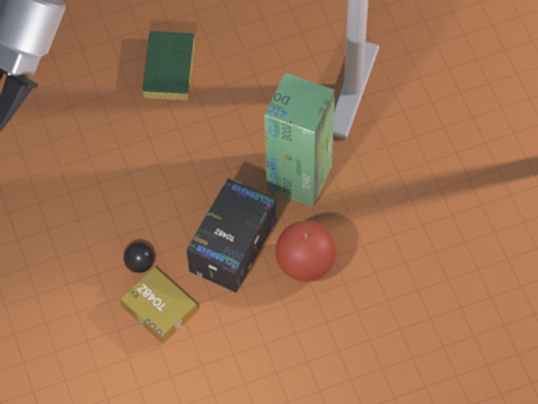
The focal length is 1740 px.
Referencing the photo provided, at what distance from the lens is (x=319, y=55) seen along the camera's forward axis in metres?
2.529

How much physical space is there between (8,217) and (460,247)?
0.626 m

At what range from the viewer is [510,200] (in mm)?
2416

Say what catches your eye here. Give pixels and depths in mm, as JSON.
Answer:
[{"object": "sponge", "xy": [168, 65], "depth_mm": 2497}]

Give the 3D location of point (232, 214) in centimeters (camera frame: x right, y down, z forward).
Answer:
(-4.9, 1.6, 233.3)

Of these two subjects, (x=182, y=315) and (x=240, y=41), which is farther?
(x=240, y=41)

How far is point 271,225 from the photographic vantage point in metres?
2.386

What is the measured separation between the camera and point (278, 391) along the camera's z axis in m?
2.291

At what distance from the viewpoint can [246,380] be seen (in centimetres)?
229.9

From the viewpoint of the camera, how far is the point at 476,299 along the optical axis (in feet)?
7.704

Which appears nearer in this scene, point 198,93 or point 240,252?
point 240,252

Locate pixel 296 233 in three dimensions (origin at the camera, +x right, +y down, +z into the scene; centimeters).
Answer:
(3.6, 4.2, 231.5)

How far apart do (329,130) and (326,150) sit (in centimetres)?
3.9

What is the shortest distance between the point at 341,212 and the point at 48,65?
487 millimetres

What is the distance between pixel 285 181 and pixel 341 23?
30.2 cm

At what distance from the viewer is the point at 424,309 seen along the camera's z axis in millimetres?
2342

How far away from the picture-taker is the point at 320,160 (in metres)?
2.342

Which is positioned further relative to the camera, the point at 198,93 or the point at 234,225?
the point at 198,93
